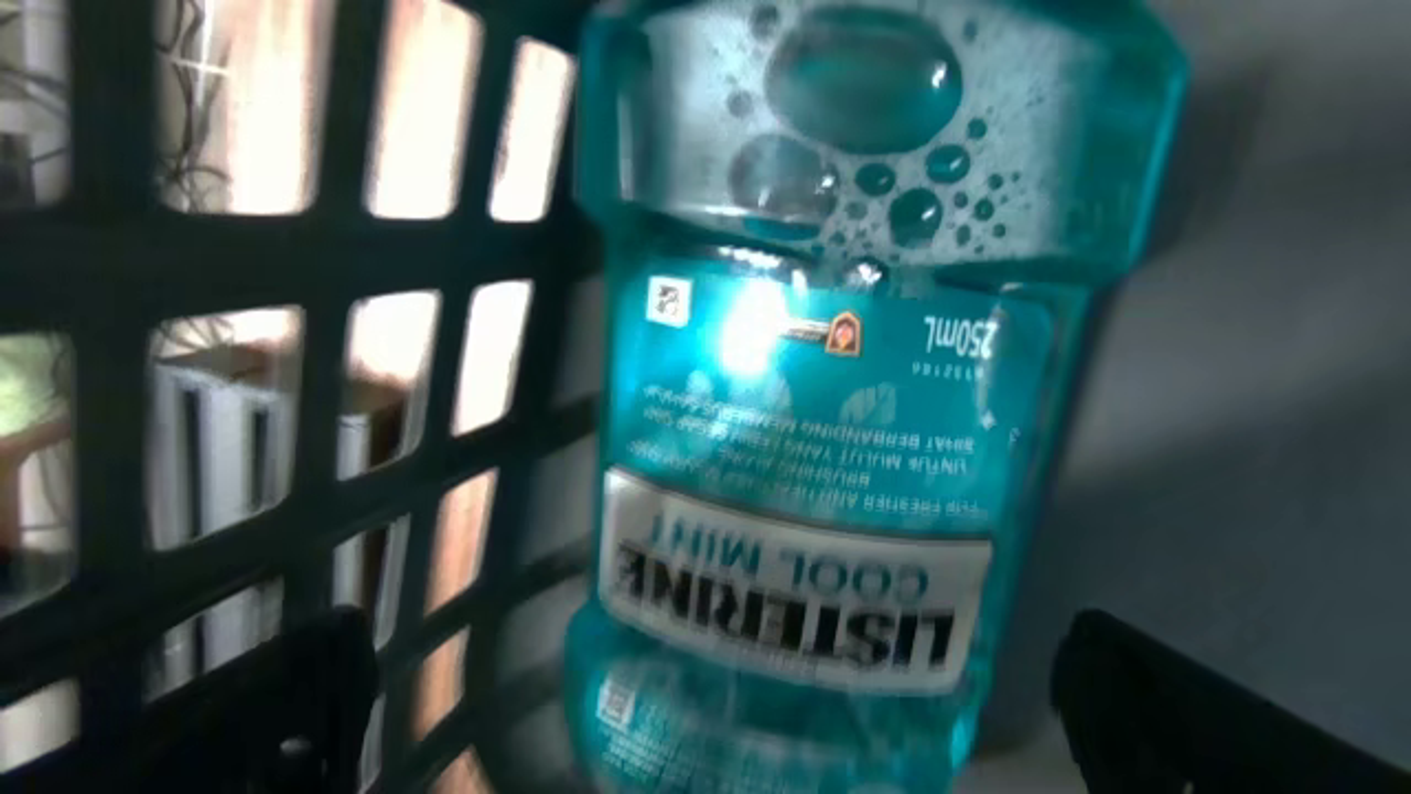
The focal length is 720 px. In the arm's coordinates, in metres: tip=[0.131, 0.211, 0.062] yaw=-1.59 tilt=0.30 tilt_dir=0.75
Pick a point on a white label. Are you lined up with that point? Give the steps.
White label: at (821, 607)
Spot straight below the gripper: (718, 609)
Gap right in the image: about 0.014 m
Gap up in the image: about 0.002 m
Image right, in the arm's axes = (cos(yaw), sin(yaw)) = (cos(-1.59), sin(-1.59)) = (-0.019, -1.000)
Image up, in the arm's axes = (-sin(yaw), cos(yaw)) = (1.000, -0.019)
Move = gap right * image right + gap up * image up = 0.014 * (-0.019, -1.000) + 0.002 * (1.000, -0.019) = (0.002, -0.014) m
New position = tip + move = (0.131, 0.211) + (0.002, -0.014) = (0.133, 0.197) m
Length of the move = sqrt(0.002^2 + (-0.014)^2) = 0.014 m
Lined up (within 0.02 m)? 0.014 < 0.02, so yes
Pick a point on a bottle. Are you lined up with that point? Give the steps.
Bottle: at (869, 164)
Spot straight below the gripper: (718, 609)
Gap right in the image: about 0.017 m
Gap up in the image: about 0.062 m
Image right, in the arm's axes = (cos(yaw), sin(yaw)) = (cos(-1.59), sin(-1.59)) = (-0.019, -1.000)
Image up, in the arm's axes = (-sin(yaw), cos(yaw)) = (1.000, -0.019)
Move = gap right * image right + gap up * image up = 0.017 * (-0.019, -1.000) + 0.062 * (1.000, -0.019) = (0.062, -0.018) m
New position = tip + move = (0.131, 0.211) + (0.062, -0.018) = (0.193, 0.193) m
Length of the move = sqrt(0.062^2 + (-0.018)^2) = 0.065 m
Lined up (within 0.02 m)? 0.065 >= 0.02, so no
